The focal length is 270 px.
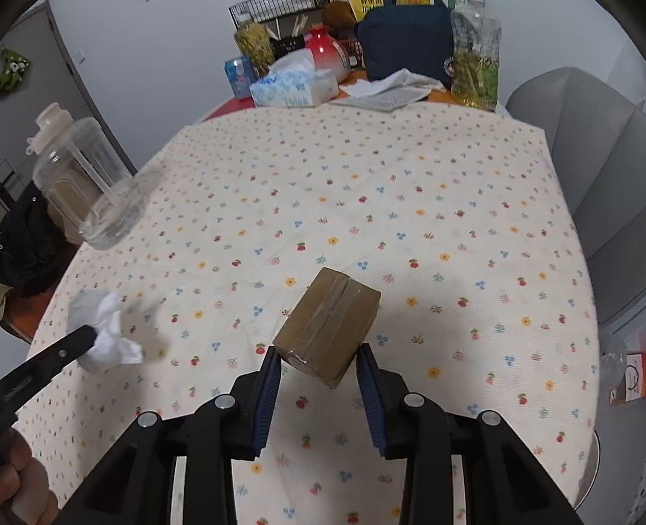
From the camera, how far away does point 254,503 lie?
107 mm

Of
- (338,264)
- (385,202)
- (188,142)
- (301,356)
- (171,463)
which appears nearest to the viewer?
(171,463)

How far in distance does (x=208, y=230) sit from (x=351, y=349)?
20.6 cm

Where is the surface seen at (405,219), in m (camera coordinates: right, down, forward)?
(0.069, -0.037, 0.216)

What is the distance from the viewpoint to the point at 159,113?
98.5 centimetres

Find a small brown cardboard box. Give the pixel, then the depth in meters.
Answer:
[328,324], 0.112 meters

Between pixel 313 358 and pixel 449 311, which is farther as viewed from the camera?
pixel 449 311

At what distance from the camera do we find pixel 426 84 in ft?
1.317

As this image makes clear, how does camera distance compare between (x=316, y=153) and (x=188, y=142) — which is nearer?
(x=316, y=153)

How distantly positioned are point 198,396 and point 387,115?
403mm

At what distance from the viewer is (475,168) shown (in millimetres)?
245

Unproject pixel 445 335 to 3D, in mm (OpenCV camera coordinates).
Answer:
(78, 45, 153)

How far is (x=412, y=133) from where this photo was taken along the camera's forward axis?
302 mm

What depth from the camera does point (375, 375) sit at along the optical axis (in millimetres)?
87

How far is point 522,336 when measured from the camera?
0.456ft

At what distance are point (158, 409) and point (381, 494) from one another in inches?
6.57

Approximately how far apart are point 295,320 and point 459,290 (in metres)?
0.122

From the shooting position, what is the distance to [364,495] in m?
0.104

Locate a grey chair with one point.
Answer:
(598, 160)
